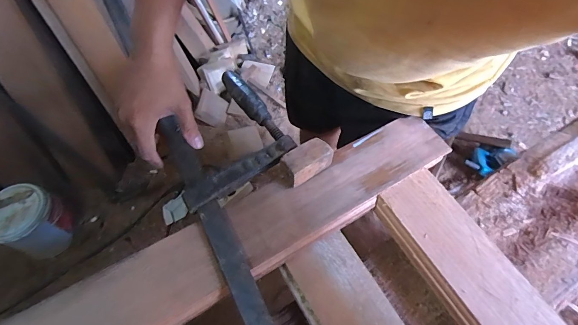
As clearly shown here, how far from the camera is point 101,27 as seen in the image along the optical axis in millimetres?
1003

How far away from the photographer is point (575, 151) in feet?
1.859

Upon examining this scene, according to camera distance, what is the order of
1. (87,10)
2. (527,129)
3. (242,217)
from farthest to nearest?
(527,129) → (87,10) → (242,217)

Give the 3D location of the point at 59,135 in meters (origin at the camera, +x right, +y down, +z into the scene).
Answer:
(-0.767, -0.089, 1.060)

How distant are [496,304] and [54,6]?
114.0cm

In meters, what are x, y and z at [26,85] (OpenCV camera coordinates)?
(-0.793, -0.234, 0.953)

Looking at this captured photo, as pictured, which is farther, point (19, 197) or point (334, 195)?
point (19, 197)

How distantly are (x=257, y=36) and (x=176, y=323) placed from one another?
1461 millimetres

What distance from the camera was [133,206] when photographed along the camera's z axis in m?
1.170

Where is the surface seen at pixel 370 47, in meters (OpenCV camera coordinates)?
(0.083, -0.118, 0.328)

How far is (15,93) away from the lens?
3.018 ft

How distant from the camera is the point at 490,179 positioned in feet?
1.824

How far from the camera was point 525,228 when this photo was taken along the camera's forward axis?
0.515 meters

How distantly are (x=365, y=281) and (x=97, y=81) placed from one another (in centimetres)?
100.7

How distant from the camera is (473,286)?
1.337 ft

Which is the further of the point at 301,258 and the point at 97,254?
the point at 97,254

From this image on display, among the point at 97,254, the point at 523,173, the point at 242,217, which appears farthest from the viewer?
the point at 97,254

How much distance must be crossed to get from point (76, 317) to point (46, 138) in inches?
34.85

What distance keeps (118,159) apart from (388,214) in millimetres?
1127

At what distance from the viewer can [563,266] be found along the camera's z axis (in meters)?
0.490

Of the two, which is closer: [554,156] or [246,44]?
[554,156]

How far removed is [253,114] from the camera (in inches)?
18.88

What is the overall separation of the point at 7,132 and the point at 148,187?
50.9cm
